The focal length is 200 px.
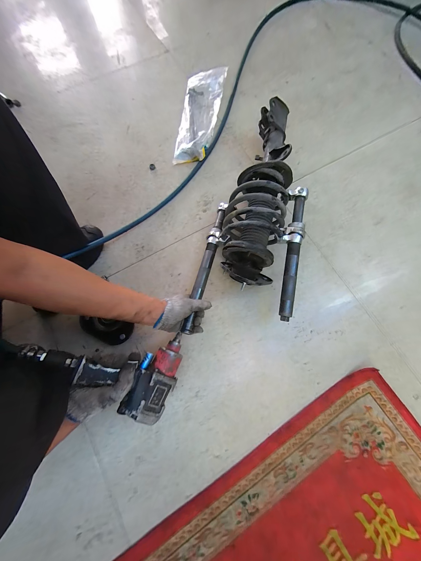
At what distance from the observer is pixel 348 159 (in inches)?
27.91

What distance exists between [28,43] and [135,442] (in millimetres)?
1500

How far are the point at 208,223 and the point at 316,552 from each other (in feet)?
2.744

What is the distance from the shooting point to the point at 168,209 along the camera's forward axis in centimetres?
64.2

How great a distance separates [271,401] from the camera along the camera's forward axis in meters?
0.500

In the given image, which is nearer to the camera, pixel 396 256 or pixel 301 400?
pixel 301 400

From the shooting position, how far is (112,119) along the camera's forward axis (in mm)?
742

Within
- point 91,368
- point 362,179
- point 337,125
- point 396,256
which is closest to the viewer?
point 91,368

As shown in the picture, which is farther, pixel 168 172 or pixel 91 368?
pixel 168 172

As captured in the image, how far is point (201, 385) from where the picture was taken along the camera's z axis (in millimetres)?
514

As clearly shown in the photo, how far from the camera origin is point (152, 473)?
46.8cm

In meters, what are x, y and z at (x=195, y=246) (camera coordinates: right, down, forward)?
(-0.049, -0.108, 0.618)

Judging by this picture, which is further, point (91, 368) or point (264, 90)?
point (264, 90)

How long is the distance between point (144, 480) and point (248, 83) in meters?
1.350

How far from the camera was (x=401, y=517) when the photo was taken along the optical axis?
17.56 inches

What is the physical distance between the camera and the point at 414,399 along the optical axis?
0.507 m

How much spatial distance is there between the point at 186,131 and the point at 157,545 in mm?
1145

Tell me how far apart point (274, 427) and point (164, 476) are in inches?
11.37

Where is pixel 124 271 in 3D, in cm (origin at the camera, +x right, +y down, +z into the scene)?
(-26.0, -2.7, 58.8)

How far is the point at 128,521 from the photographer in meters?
0.444

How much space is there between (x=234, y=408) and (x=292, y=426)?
144 mm

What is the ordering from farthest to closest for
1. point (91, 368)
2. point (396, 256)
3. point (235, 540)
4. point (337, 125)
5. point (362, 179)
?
point (337, 125), point (362, 179), point (396, 256), point (235, 540), point (91, 368)

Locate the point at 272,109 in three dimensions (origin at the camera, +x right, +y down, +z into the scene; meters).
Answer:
(0.191, -0.530, 0.607)
